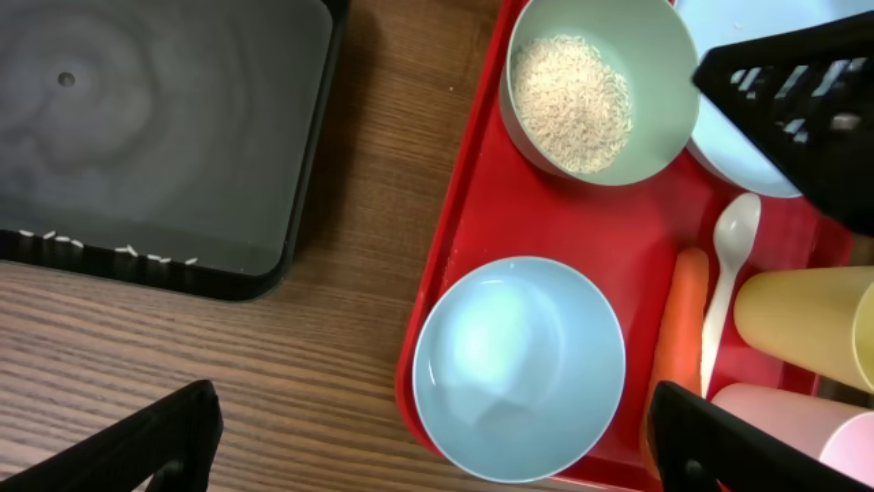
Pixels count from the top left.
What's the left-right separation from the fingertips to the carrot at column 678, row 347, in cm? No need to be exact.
Right: 15 centimeters

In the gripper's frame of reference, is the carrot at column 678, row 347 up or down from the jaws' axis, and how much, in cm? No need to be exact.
Down: 11 centimeters

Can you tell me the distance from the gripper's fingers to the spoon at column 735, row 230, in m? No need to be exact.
Approximately 0.30 meters

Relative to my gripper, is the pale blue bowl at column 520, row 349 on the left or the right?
Right

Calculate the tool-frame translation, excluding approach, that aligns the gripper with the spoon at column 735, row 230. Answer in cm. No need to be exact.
Right: 21 centimeters / down: 5 centimeters

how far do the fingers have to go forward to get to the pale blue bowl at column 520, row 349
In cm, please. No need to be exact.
Approximately 15 centimeters

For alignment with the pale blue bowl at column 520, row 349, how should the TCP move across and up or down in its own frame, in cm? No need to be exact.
Right: 5 centimeters / down: 11 centimeters

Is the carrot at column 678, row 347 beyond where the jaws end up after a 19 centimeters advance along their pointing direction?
Nope

